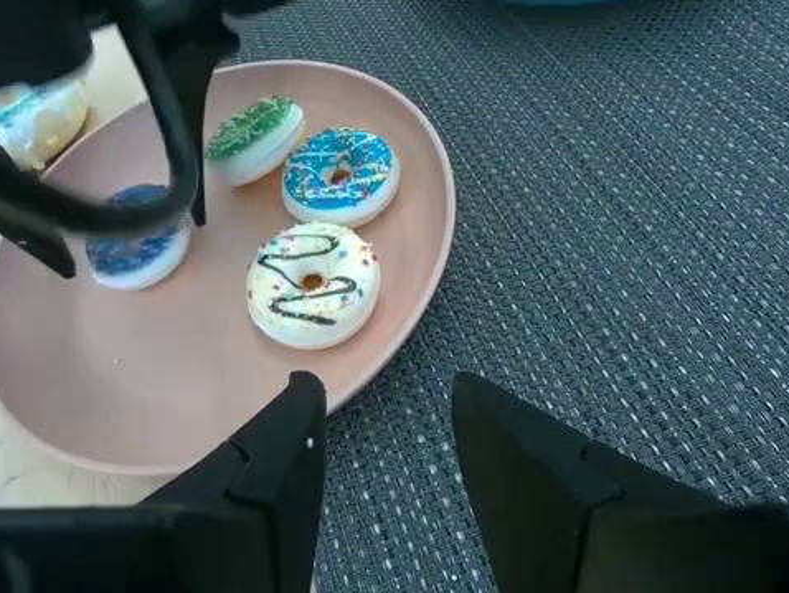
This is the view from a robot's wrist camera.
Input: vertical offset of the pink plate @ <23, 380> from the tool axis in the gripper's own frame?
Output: down by 1.7 inches
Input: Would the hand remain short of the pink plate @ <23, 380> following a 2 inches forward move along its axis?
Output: yes
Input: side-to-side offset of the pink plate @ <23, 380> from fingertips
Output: left by 5.1 inches
